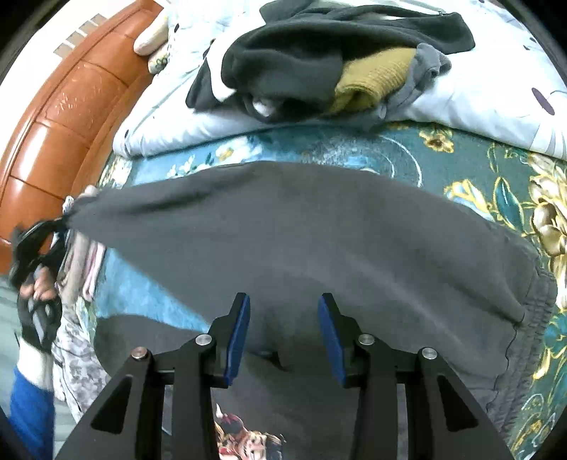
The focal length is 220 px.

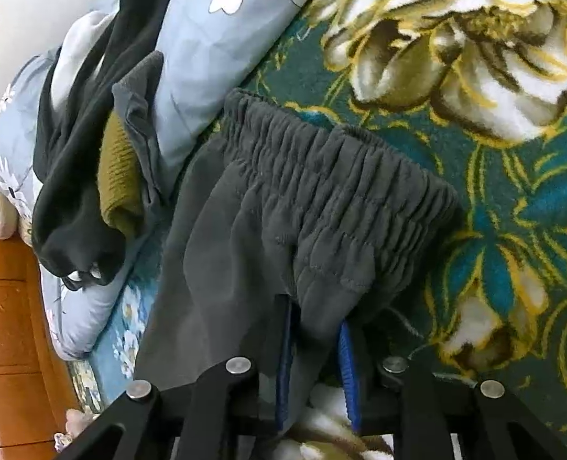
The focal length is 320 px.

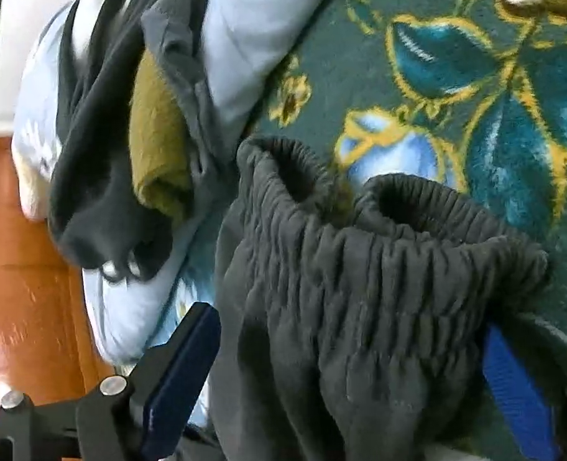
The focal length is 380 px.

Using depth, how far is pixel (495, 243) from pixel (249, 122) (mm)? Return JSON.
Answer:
{"estimate_mm": 207}
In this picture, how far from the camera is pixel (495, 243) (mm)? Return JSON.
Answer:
{"estimate_mm": 95}
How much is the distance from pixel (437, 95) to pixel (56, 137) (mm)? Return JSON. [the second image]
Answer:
{"estimate_mm": 400}
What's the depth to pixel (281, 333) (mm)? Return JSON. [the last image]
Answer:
{"estimate_mm": 120}
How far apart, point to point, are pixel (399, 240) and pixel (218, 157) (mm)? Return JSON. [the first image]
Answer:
{"estimate_mm": 288}
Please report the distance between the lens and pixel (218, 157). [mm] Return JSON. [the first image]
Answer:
{"estimate_mm": 320}
